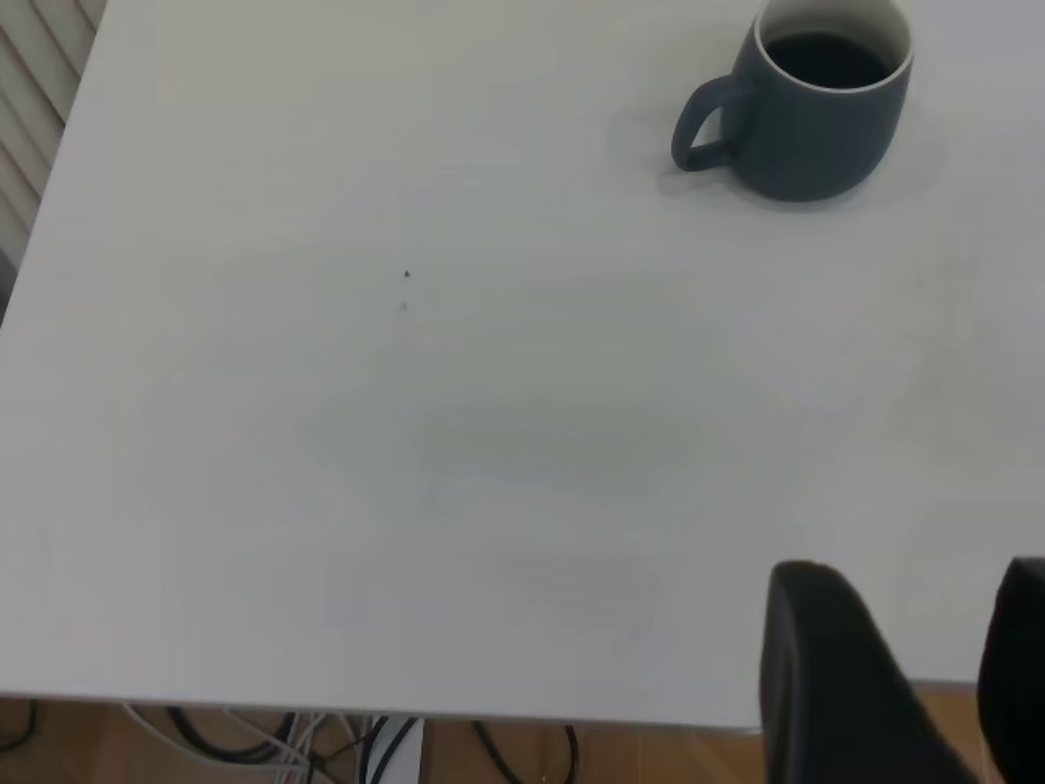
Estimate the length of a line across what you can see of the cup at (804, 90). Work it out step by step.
Actual size ≈ 8.9 cm
Endpoints: (734, 69), (896, 119)
Size in pixels = sqrt((896 - 734)^2 + (119 - 69)^2) = 170 px
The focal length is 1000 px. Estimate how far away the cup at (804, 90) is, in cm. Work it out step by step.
Depth = focal length * actual size / size in pixels = 1000 * 8.9 / 170 = 52.4 cm
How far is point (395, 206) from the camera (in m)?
0.568
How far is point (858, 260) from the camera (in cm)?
54.3
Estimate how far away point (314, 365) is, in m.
0.525
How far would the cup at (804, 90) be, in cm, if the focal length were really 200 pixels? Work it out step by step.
Depth = focal length * actual size / size in pixels = 200 * 8.9 / 170 = 10.5 cm
